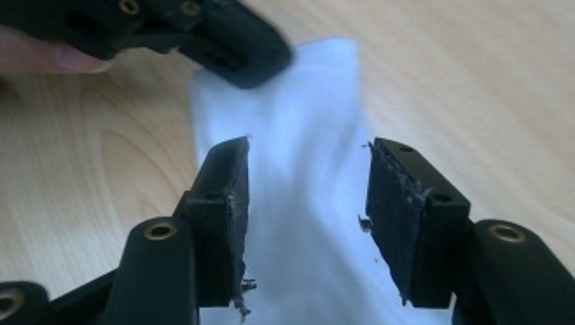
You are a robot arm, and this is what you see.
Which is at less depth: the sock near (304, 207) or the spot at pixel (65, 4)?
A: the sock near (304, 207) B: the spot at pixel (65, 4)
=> B
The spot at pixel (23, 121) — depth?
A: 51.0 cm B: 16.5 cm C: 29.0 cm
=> B
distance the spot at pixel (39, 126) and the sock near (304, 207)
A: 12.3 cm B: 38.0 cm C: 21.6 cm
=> A
